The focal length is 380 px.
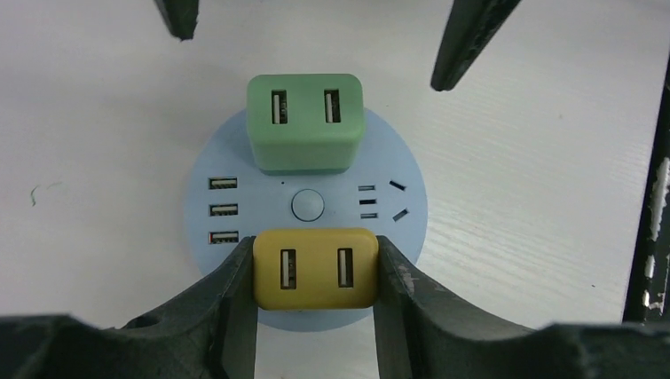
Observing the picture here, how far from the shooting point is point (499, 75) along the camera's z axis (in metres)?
0.22

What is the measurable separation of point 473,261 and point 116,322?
0.18 m

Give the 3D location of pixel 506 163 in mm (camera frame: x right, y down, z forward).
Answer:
(92, -14, 209)

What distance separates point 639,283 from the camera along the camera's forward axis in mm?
197

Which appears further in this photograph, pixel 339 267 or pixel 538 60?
pixel 538 60

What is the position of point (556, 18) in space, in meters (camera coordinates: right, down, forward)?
(0.132, -0.102, 0.232)

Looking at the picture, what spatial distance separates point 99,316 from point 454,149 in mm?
201

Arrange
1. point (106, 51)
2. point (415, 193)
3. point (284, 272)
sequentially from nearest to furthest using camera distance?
point (284, 272), point (415, 193), point (106, 51)

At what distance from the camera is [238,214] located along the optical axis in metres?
0.18

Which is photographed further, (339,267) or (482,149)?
(482,149)

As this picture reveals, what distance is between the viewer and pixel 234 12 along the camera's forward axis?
0.23m

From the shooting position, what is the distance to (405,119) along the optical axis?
21.3 centimetres

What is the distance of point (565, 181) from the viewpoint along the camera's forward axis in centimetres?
20.8

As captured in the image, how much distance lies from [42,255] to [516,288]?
0.24m

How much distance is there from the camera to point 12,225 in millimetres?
192

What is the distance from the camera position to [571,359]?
37mm

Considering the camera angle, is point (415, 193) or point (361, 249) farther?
point (415, 193)

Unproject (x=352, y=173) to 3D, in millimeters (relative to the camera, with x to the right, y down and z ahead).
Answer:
(9, -8, 192)

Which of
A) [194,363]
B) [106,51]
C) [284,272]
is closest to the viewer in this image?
[194,363]

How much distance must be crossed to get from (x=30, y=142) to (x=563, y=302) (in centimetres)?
29.2

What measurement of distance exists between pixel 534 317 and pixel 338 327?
0.10 m

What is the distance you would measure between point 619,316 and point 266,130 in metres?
0.20

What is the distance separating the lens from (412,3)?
23.1cm
